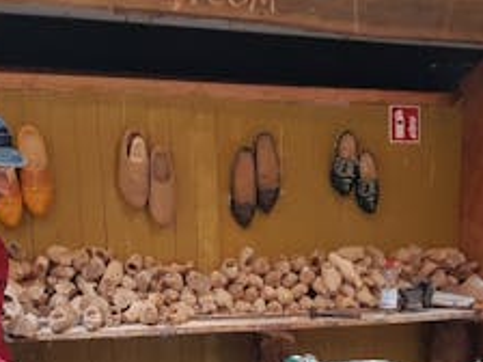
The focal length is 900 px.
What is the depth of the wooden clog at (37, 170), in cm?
309.2
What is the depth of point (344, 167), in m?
3.605
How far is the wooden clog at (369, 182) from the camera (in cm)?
364.6
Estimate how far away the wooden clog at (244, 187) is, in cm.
345.9
